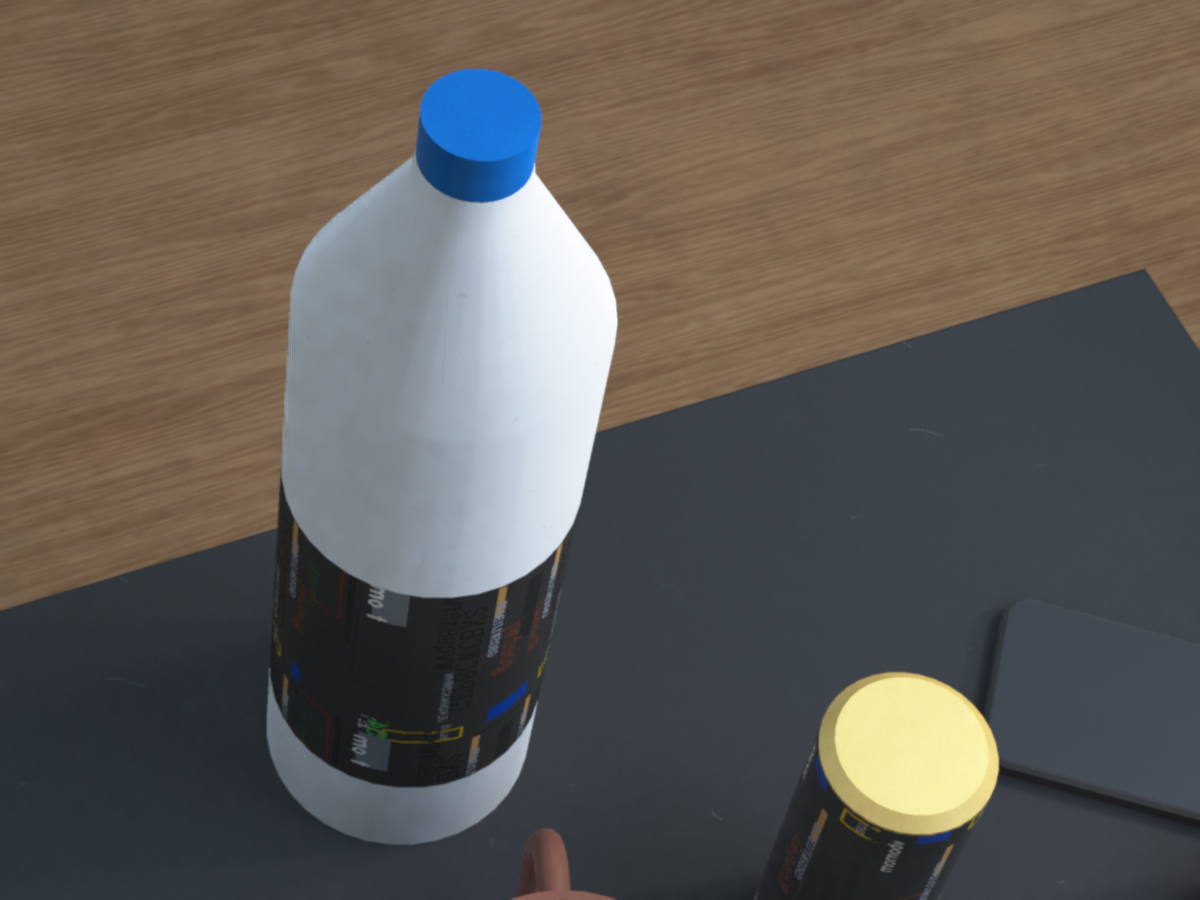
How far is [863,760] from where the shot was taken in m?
0.805

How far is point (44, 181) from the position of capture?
2205 mm

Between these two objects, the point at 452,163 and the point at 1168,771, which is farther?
the point at 1168,771

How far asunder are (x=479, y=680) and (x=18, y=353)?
1.338 metres

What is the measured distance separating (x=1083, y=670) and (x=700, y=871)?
159mm

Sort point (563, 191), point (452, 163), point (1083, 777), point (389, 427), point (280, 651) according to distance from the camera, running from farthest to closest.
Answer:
point (563, 191) > point (1083, 777) > point (280, 651) > point (389, 427) > point (452, 163)

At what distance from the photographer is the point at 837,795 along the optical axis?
2.633 feet

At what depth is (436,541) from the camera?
769mm

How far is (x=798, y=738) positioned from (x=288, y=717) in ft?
0.596

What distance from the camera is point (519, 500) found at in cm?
76.2

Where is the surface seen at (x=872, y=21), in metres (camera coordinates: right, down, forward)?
(0.234, -0.369, 2.416)

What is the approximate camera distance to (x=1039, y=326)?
1077 mm

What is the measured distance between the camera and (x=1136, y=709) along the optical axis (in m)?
0.975

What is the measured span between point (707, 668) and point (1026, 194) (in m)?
1.419

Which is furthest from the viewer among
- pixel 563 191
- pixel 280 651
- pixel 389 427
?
pixel 563 191

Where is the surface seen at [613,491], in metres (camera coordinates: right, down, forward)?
(0.005, 0.015, 1.009)

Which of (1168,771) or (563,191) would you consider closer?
(1168,771)

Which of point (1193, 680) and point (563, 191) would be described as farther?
point (563, 191)

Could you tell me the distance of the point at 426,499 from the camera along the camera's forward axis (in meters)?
0.752

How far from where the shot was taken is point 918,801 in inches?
31.47

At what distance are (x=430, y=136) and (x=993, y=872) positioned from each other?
0.379 metres

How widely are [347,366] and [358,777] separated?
20.1 centimetres

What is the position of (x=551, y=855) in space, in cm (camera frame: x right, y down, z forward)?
(-1.4, 12.0, 83.3)
